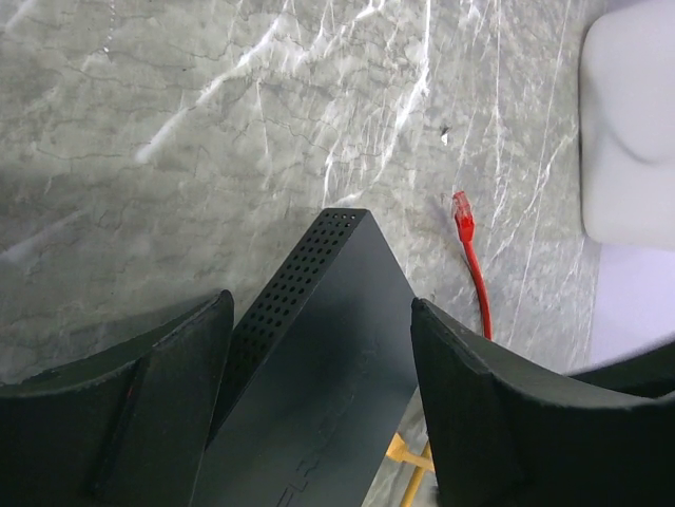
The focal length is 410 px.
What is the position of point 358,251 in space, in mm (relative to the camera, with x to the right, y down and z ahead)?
(9, -2, 168)

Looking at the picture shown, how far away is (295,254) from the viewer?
0.172 m

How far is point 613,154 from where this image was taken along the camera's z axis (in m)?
0.502

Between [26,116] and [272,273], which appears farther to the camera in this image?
[272,273]

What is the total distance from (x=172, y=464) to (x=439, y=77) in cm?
24.5

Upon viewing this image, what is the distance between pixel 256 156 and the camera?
158 millimetres

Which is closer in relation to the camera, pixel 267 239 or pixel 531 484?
pixel 531 484

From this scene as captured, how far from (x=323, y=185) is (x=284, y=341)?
0.250ft

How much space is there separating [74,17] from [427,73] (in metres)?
0.188

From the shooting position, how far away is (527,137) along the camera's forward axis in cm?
38.1

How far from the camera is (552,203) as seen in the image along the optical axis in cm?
45.9

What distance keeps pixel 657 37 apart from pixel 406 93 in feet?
1.273

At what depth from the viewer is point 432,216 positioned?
0.263 m

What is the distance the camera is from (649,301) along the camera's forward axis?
699 millimetres

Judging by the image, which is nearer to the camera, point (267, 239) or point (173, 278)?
point (173, 278)

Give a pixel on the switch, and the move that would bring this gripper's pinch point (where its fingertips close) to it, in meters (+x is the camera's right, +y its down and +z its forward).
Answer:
(317, 391), offset (-0.001, 0.034, 0.009)

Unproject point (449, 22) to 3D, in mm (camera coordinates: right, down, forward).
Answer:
(71, -146, 256)

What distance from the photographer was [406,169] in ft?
0.771
